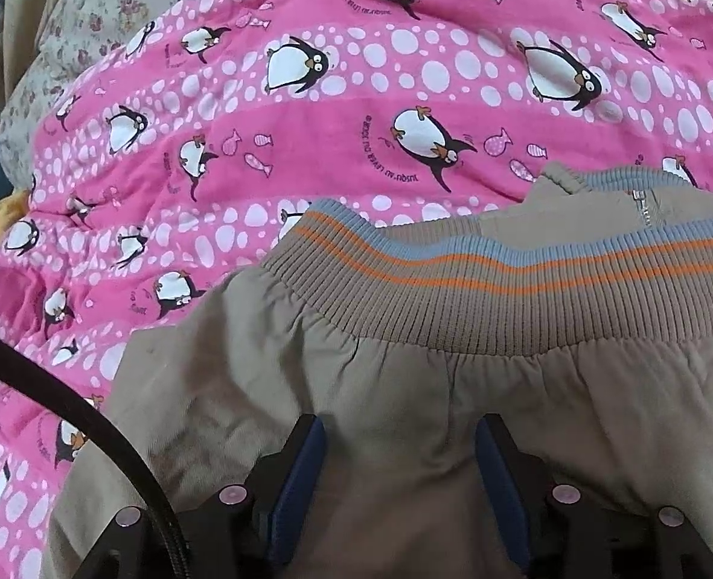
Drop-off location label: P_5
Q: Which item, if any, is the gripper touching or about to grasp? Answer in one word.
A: Garment
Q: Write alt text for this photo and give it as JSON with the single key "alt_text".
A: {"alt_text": "Dark gripper fingers in front of a beige garment with a ribbed band, lying on pink penguin-print fabric"}
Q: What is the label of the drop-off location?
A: P_5
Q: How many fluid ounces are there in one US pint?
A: 16 fluid ounces
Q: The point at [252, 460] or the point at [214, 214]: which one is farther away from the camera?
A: the point at [214, 214]
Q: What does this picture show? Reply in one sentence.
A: A beige garment with a ribbed, striped band lies on pink fabric printed with penguins, with dark gripper fingers at the bottom of the view.
